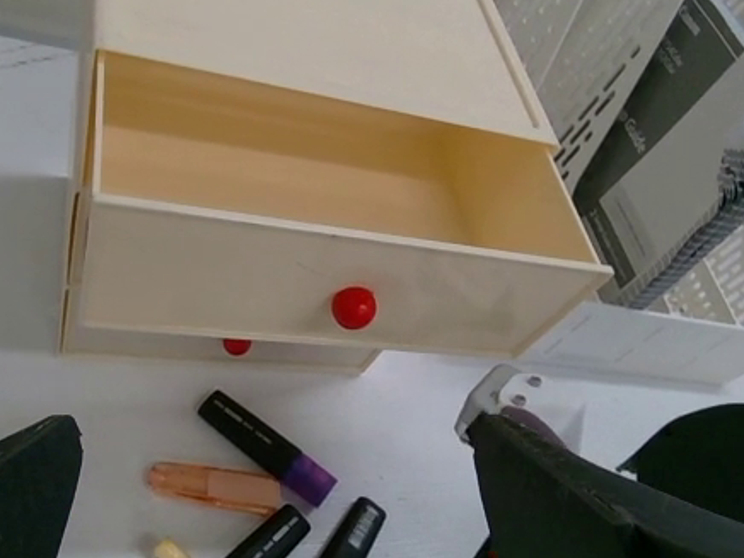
axial distance tip to the drawer box at (280,57) (inches)	8.1
left or right from the gripper to the red knob at (352,304)	right
fingertip approach distance the red knob at (352,304) (inches)	4.3
